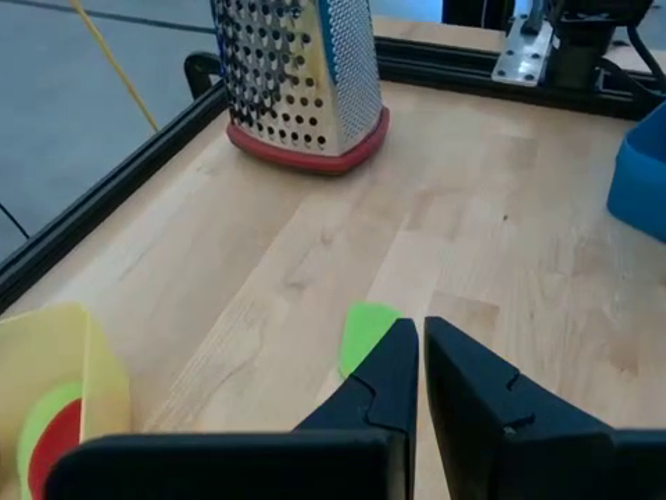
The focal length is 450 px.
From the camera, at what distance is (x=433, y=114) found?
486 millimetres

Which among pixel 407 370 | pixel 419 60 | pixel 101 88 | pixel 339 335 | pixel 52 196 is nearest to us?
pixel 407 370

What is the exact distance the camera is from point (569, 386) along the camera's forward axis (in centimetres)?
26.9

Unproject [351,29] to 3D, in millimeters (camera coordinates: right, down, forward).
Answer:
(16, -174, 357)

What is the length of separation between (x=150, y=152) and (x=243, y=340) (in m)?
0.246

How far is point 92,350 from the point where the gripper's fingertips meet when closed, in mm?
212

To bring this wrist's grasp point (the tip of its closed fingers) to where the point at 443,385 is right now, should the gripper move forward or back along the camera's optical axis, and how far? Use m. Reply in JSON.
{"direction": "back", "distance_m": 0.024}

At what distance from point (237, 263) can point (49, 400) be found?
0.152 m

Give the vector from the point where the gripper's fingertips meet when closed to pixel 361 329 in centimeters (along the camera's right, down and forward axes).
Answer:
(0.1, 3.6, 20.7)

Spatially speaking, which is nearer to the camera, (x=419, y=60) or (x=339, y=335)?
(x=339, y=335)

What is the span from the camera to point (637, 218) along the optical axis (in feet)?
1.114

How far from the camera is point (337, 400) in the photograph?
6.6 centimetres

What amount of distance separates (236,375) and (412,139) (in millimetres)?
291

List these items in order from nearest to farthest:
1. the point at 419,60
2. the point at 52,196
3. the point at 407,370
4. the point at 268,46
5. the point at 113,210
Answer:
the point at 407,370, the point at 268,46, the point at 113,210, the point at 419,60, the point at 52,196

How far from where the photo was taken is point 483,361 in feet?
0.254

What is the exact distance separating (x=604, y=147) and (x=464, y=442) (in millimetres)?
446

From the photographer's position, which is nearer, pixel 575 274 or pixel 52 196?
pixel 575 274

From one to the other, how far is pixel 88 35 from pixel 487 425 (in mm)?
3661

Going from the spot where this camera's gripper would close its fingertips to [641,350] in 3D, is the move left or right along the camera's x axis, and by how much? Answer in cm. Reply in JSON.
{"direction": "right", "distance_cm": 18.5}

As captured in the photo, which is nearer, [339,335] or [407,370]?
[407,370]

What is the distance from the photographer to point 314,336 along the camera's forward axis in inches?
12.48

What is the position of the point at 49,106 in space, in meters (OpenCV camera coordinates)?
(-1.458, -0.742, 2.450)

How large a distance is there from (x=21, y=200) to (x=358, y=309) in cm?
205.6

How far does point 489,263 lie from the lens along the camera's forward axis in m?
0.342

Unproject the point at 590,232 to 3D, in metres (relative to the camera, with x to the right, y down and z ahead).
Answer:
(0.211, -0.014, 0.350)

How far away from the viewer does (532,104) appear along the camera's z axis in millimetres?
482

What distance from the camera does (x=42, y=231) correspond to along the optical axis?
1.295 feet
